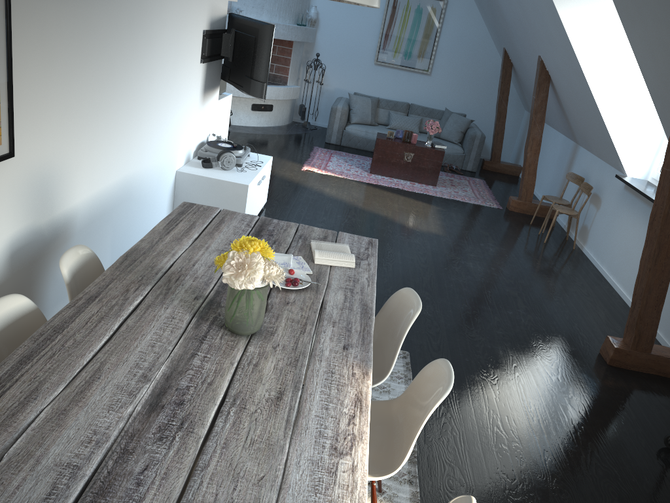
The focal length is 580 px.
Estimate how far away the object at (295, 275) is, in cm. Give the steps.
Endpoints: (275, 283), (310, 283)
Actual span ≈ 15.5 cm
Span in pixels = 310 - 275 = 35 px
Depth = focal length · actual span / span in pixels = 580 · 15.5 / 35 = 256.9 cm
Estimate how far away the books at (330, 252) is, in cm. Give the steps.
Endpoints: (312, 251), (354, 256)
Actual span ≈ 21.8 cm
Span in pixels = √((354 - 312)² + (256 - 251)²) = 42 px
Depth = focal length · actual span / span in pixels = 580 · 21.8 / 42 = 301.0 cm
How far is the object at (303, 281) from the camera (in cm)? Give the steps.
Endpoints: (285, 282), (318, 283)
Actual span ≈ 14.7 cm
Span in pixels = √((318 - 285)² + (283 - 282)²) = 33 px
Depth = focal length · actual span / span in pixels = 580 · 14.7 / 33 = 258.4 cm
